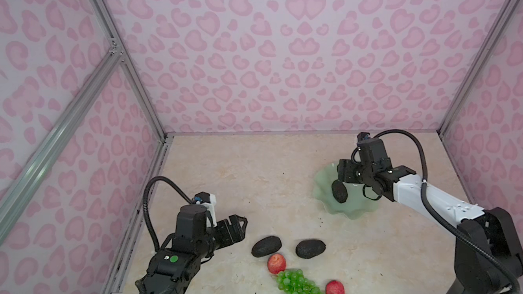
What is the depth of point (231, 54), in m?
1.00
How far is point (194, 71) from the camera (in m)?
1.05
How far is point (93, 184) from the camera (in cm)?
86.7
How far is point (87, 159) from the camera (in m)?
0.83
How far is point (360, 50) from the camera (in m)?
1.00
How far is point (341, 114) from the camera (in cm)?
120.2
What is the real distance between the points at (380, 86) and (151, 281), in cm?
95.7
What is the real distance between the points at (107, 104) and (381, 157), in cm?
84.4
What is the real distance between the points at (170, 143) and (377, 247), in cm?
88.2
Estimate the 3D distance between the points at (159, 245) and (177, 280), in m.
0.11
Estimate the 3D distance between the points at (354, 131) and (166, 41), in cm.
79.2
